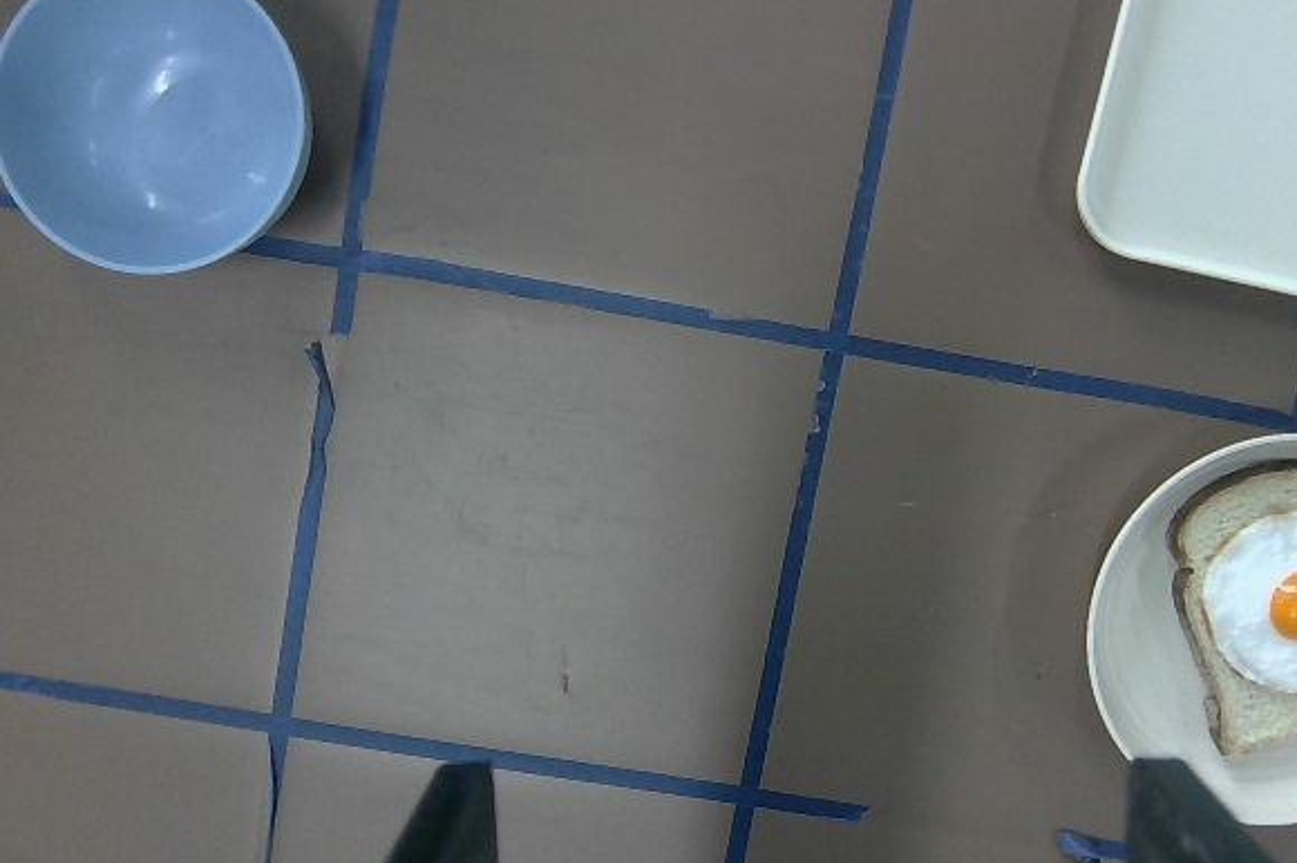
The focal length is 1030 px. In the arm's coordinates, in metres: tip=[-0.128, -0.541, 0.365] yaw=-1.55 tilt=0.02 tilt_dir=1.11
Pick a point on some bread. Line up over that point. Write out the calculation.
Bread: at (1248, 714)
Going straight down, the gripper lands at: (760, 457)
Error right in the image ≈ 0.241 m
Error up in the image ≈ -0.126 m
Image right, in the arm's axes = (cos(yaw), sin(yaw)) = (cos(-1.55), sin(-1.55)) = (0.021, -1.000)
Image up, in the arm's axes = (-sin(yaw), cos(yaw)) = (1.000, 0.021)
Move = error right × image right + error up × image up = 0.241 × (0.021, -1.000) + (-0.126) × (1.000, 0.021) = (-0.121, -0.244) m
New position = tip + move = (-0.128, -0.541) + (-0.121, -0.244) = (-0.249, -0.785) m
Distance to move = √((-0.121)² + (-0.244)²) = 0.272 m
Lined up already (within 0.02 m)? 0.272 ≥ 0.02, so no
